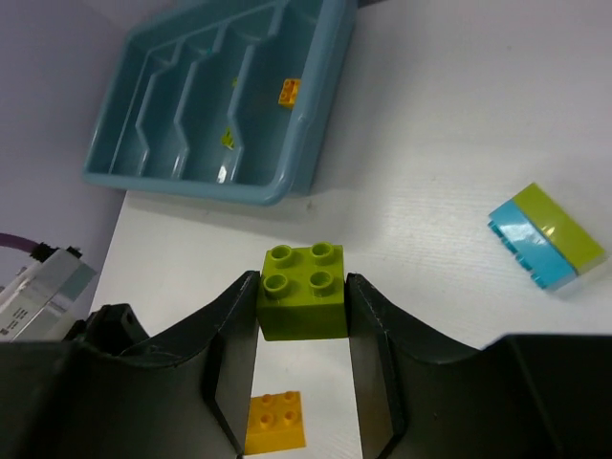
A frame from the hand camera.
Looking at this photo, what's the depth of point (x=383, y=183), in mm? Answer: Roughly 377 millimeters from the viewpoint.
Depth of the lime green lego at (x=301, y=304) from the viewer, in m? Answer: About 0.128 meters.
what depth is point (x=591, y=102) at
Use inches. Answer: About 11.0 inches from the camera.
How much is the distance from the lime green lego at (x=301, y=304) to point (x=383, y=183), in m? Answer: Around 0.271 meters, point to point.
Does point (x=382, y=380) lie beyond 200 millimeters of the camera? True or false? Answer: false
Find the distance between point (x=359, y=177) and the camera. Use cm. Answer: I'd say 39.7 centimeters.
